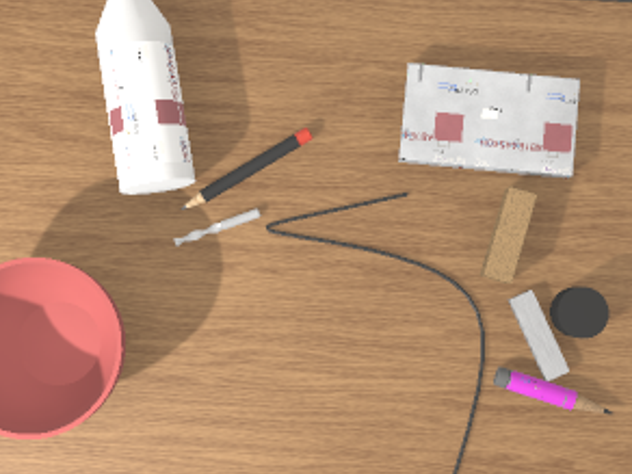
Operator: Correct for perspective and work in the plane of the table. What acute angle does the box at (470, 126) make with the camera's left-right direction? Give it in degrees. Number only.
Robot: 6
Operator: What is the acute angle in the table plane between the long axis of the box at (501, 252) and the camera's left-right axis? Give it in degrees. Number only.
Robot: 73
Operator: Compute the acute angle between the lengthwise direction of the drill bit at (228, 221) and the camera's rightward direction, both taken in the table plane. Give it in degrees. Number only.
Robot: 19
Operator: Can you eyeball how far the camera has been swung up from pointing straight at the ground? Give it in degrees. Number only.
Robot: 5
